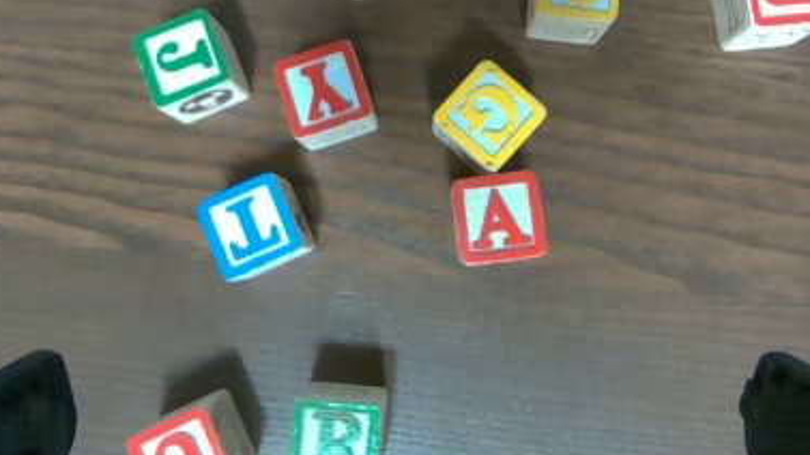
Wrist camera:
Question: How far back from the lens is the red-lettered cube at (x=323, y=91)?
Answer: about 25.1 cm

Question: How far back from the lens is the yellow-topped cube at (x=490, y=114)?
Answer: about 24.7 cm

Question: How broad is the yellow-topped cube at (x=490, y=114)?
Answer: about 3.0 cm

